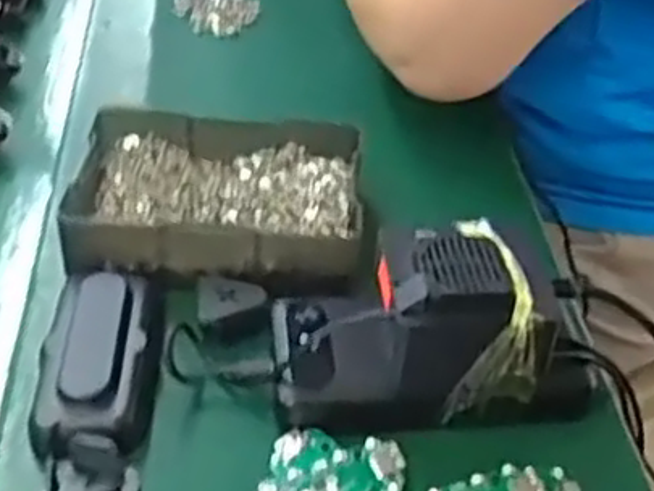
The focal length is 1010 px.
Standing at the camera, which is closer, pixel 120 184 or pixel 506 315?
pixel 506 315

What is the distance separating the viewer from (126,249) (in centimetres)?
53.9

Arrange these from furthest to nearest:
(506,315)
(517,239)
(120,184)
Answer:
(517,239) → (120,184) → (506,315)

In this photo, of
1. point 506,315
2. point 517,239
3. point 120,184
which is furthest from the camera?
point 517,239

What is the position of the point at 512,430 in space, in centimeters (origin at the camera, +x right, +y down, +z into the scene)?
(8.9, 8.8, 48.6)

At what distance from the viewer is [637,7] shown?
0.655m

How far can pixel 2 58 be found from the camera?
72.6 cm

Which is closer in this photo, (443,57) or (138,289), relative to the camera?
(138,289)

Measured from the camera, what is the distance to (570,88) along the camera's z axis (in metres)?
0.690

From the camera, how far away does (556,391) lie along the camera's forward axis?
49.8 cm

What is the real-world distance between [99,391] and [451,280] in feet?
0.548

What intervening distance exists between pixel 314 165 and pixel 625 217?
0.274 metres

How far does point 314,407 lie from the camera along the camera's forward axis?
0.480m

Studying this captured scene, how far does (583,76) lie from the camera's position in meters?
0.685

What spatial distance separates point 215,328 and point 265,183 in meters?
0.124

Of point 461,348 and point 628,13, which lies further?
point 628,13

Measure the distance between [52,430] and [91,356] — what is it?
0.125ft

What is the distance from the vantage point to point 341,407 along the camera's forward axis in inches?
18.89

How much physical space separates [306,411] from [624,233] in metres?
0.378

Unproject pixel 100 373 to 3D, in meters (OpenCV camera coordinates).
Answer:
(-0.103, 0.058, 0.477)

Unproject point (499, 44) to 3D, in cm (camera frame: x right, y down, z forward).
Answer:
(10.9, -12.7, 62.5)

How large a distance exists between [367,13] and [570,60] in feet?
0.473

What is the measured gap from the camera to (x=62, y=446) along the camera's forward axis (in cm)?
46.8
